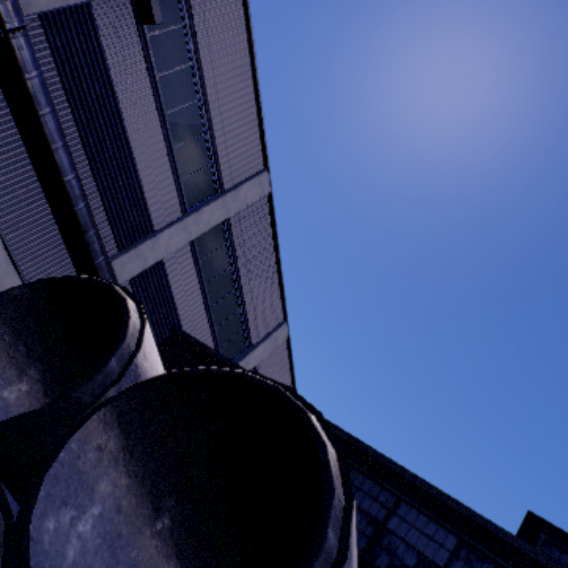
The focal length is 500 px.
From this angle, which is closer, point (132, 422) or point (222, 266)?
point (132, 422)

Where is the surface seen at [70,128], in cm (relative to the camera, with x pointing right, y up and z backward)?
(-584, 426, -1316)

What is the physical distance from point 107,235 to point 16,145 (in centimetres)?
386

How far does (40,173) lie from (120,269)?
4631 mm

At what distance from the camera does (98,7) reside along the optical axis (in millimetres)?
12607

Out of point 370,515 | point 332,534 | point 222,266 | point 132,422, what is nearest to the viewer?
point 332,534

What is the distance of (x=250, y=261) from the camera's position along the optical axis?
21.2 meters

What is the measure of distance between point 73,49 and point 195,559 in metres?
12.4

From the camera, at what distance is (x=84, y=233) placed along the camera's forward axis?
42.6 ft

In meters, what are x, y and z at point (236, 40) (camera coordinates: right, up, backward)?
(-1.62, 8.25, -16.51)

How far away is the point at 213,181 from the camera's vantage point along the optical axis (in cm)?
1809

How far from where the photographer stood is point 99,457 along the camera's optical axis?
12.1 ft

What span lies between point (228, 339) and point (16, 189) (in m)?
11.5

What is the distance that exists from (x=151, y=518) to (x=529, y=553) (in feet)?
25.7

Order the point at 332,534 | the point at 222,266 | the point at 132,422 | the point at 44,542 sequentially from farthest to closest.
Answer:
the point at 222,266
the point at 132,422
the point at 44,542
the point at 332,534

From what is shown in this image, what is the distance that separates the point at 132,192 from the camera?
15.4 metres

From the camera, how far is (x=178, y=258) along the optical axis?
17924 mm

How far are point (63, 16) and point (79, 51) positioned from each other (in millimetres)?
871

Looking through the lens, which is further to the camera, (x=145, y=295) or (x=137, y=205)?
(x=145, y=295)

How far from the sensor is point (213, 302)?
67.0 ft

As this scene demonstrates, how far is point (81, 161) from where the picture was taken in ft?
45.1

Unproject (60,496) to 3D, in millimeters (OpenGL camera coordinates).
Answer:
(-1498, -1408, -3341)

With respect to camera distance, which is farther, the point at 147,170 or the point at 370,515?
the point at 147,170
